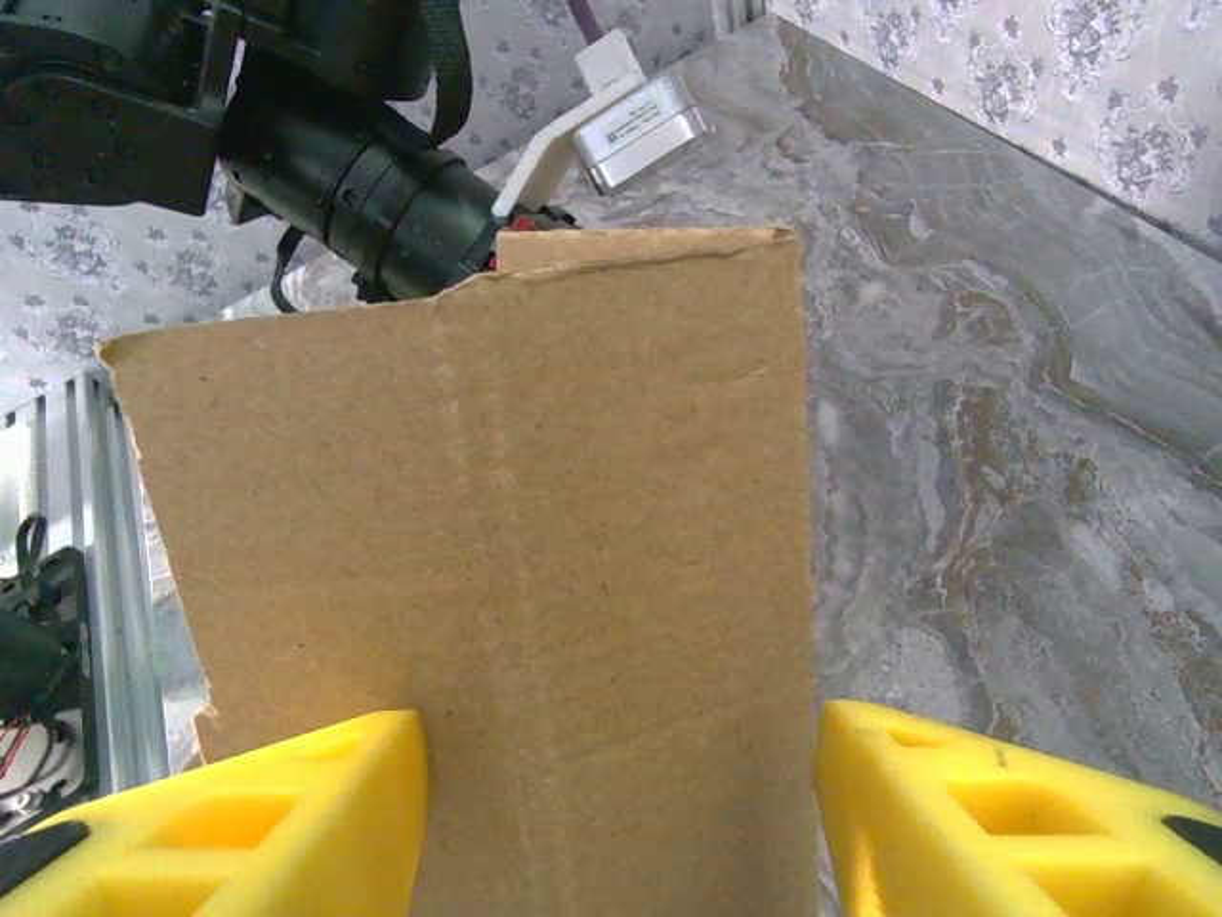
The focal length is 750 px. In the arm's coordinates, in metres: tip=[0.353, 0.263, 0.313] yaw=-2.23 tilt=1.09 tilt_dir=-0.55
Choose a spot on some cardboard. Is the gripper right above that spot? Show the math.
Cardboard: at (503, 507)
Going straight down, the gripper lands at: (622, 741)
Offset right in the image ≈ -0.008 m
Offset up in the image ≈ 0.018 m
Image right, in the arm's axes = (cos(yaw), sin(yaw)) = (cos(-2.23), sin(-2.23)) = (-0.612, -0.790)
Image up, in the arm's axes = (-sin(yaw), cos(yaw)) = (0.790, -0.612)
Move = offset right × image right + offset up × image up = -0.008 × (-0.612, -0.790) + 0.018 × (0.790, -0.612) = (0.019, -0.005) m
Goal = tip + move = (0.353, 0.263) + (0.019, -0.005) = (0.372, 0.258) m
Distance to move = √(0.019² + (-0.005)²) = 0.01965 m
Lined up (within 0.02 m)? 0.01965 < 0.02, so yes
